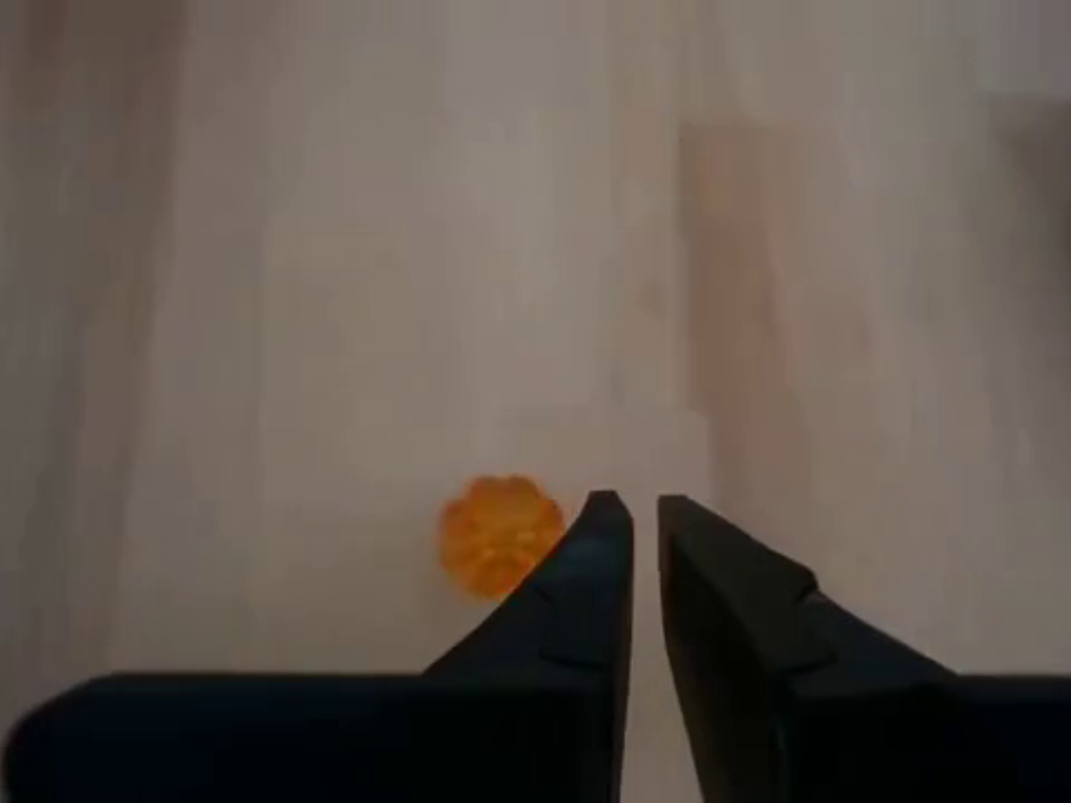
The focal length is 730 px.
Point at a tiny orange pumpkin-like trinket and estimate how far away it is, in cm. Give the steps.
Location: (503, 525)
Edge pixels: (451, 576), (539, 487)
Span in the image = √((539 − 451)² + (576 − 487)²) = 125 px
True span ≈ 2.4 cm
Depth = focal length × true span / span in the image = 730 × 2.4 / 125 = 14.0 cm
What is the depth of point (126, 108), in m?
0.146
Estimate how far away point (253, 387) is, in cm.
14.0
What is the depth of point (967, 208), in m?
0.194
